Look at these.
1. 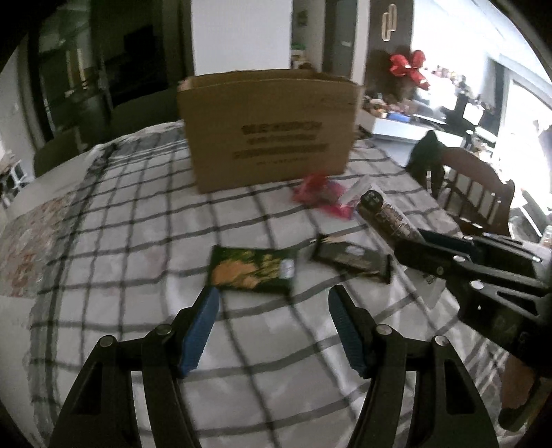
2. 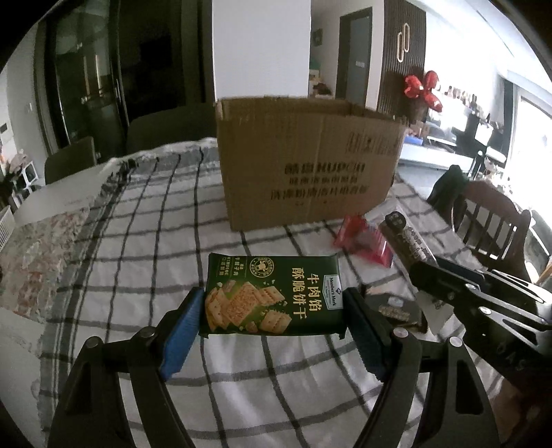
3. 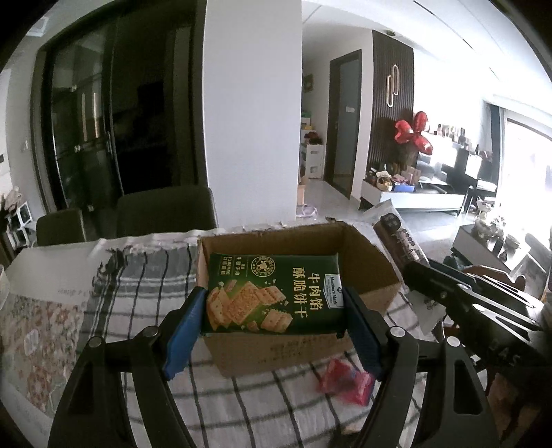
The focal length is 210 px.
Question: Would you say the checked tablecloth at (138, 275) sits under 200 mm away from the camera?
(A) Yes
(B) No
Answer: (B) No

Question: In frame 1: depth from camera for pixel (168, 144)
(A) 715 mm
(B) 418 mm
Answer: (B) 418 mm

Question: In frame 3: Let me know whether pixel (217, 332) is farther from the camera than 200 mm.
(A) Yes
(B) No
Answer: (B) No

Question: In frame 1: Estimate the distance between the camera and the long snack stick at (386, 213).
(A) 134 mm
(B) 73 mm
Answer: (A) 134 mm

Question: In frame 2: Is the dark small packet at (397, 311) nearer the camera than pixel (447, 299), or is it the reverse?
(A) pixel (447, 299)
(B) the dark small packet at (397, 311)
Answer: (A) pixel (447, 299)

